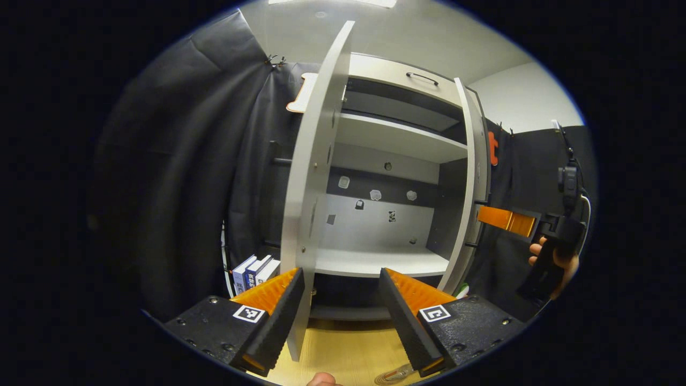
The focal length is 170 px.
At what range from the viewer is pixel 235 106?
1.584 feet

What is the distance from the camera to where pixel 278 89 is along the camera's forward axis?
2.179 feet

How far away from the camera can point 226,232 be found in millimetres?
604

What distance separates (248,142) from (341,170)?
0.425m

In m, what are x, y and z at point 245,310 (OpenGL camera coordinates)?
(-0.053, -0.071, -0.061)

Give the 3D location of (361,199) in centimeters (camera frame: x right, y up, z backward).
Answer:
(7.6, -1.4, -66.6)

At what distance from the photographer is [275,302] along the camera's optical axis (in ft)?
0.281

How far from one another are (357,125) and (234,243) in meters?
0.719

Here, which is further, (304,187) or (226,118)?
(226,118)

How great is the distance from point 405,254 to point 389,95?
636mm

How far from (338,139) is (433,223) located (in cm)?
55.9

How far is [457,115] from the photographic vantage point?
1.485ft

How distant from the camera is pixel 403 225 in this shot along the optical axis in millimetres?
672

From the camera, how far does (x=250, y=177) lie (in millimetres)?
650

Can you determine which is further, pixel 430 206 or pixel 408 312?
pixel 430 206

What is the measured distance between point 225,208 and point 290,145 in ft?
1.356

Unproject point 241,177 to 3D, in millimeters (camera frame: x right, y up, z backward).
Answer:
(-417, 87, -625)

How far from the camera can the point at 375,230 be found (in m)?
0.670

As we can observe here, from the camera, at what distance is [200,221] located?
0.434 metres

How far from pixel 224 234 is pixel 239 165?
34.2 centimetres

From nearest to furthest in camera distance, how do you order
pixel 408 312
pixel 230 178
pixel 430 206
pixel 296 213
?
1. pixel 408 312
2. pixel 296 213
3. pixel 230 178
4. pixel 430 206

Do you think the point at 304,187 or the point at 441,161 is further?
the point at 441,161

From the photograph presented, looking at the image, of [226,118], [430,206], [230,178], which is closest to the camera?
[226,118]
